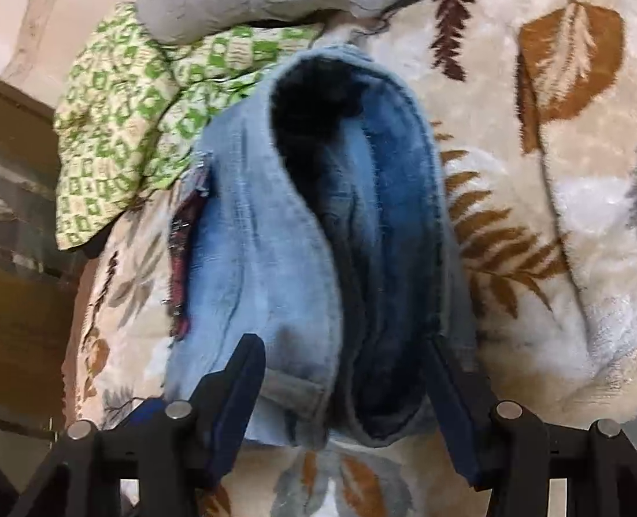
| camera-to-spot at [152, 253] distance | 18.2 in. |
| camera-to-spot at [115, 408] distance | 15.5 in. |
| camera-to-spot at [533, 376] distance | 5.4 in. |
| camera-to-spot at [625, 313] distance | 4.3 in. |
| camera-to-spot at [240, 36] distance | 15.5 in. |
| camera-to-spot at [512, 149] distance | 7.6 in. |
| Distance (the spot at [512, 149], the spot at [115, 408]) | 20.6 in. |
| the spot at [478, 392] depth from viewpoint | 3.2 in. |
